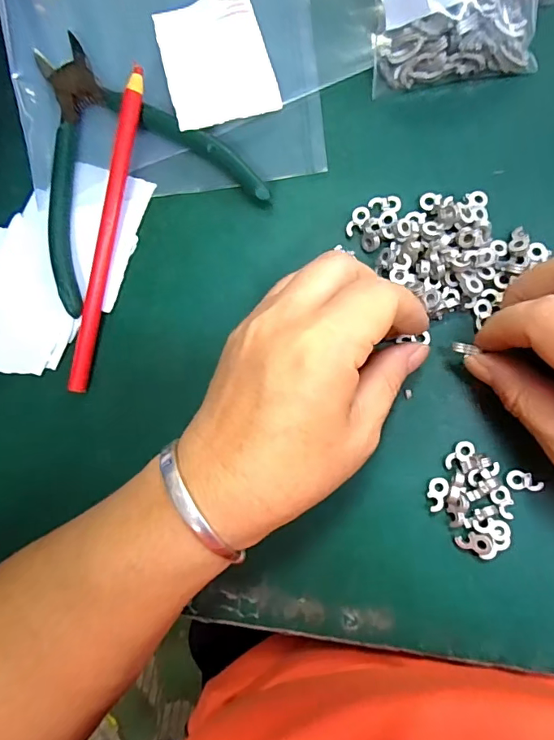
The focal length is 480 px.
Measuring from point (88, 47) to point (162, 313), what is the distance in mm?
152

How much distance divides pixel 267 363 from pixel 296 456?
3.4cm

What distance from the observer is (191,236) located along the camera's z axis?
24.9 centimetres

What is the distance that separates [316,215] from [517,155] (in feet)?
0.328

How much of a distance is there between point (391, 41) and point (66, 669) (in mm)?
309

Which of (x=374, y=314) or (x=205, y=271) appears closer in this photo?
(x=374, y=314)

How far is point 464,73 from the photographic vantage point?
0.762 ft

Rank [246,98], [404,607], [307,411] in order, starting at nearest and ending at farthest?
1. [307,411]
2. [404,607]
3. [246,98]

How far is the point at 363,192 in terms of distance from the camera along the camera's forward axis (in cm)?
23.8

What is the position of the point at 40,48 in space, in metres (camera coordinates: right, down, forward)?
(-0.129, -0.175, 0.260)

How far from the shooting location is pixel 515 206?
0.748ft

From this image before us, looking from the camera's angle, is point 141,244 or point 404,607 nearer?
point 404,607

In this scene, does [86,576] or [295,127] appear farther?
[295,127]

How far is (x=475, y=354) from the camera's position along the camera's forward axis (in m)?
0.209

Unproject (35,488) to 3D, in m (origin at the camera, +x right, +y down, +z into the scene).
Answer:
(-0.135, 0.066, 0.266)

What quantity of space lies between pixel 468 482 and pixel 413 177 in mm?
148

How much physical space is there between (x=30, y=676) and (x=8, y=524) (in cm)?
10.5

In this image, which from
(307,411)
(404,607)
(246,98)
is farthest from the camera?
(246,98)

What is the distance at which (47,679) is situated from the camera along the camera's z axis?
182 mm

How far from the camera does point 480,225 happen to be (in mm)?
220

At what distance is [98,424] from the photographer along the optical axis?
0.252 meters

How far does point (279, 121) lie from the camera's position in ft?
0.807

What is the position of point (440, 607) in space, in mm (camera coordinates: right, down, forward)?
(75, 109, 218)
